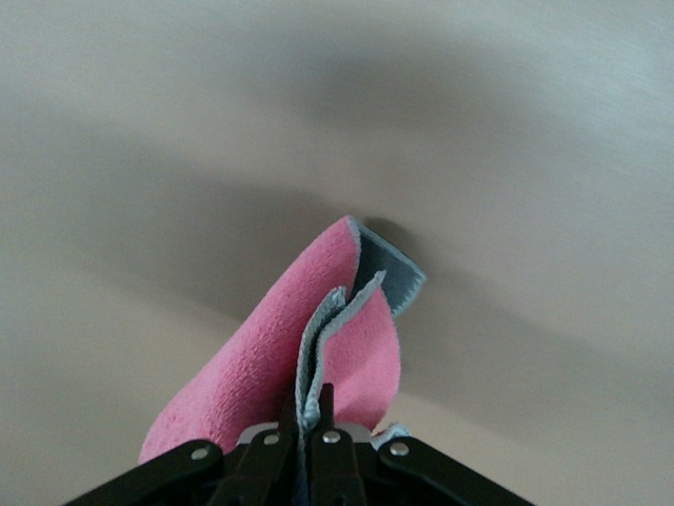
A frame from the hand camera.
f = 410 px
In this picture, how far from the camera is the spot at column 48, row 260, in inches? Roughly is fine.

13 in.

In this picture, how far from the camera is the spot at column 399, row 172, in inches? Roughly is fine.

9 in.

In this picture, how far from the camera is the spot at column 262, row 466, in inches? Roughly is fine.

4 in.

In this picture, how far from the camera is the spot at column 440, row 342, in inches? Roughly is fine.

10 in.

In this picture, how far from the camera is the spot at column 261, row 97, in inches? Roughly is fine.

9 in.

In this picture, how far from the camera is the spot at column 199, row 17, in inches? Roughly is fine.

9 in.

